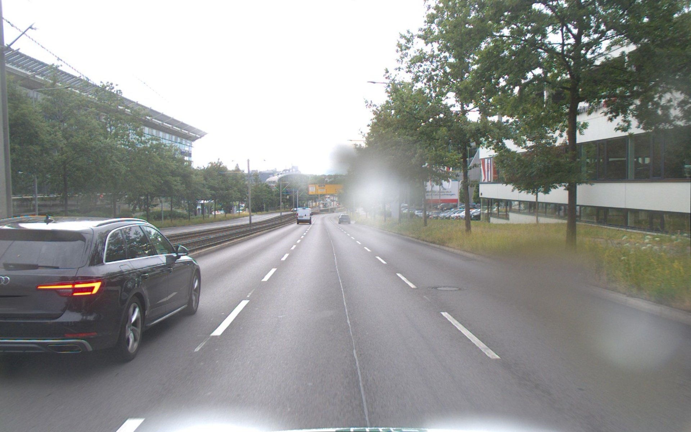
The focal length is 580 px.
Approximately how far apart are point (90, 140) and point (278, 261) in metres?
38.2

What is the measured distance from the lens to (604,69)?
50.4 ft

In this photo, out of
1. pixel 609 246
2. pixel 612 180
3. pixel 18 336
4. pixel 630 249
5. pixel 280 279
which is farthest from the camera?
pixel 612 180

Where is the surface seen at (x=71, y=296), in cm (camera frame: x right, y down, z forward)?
(-226, 65, 470)

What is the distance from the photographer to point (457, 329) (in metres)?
7.82

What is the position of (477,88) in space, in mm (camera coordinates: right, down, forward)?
(3514, -3291, 16216)

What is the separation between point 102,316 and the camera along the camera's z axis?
17.1 feet

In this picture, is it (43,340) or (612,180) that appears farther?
(612,180)

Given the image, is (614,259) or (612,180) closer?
(614,259)

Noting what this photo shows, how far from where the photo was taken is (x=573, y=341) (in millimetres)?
7104

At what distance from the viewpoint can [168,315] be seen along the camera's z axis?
7235mm

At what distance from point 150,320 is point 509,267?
39.1 feet

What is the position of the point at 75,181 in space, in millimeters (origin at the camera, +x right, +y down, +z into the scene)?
(-28196, -3043, 59327)

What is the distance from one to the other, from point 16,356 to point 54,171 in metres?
49.8

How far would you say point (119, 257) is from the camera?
19.7 ft

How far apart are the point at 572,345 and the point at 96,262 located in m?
5.27

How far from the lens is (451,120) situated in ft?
86.6

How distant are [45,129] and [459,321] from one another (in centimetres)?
4442

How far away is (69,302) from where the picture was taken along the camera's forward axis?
4564mm

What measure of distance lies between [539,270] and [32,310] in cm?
1218

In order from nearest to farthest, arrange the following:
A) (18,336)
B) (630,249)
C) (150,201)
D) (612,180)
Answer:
(18,336) < (630,249) < (612,180) < (150,201)

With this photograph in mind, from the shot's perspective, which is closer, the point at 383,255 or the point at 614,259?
the point at 614,259

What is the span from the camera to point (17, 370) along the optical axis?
4215mm
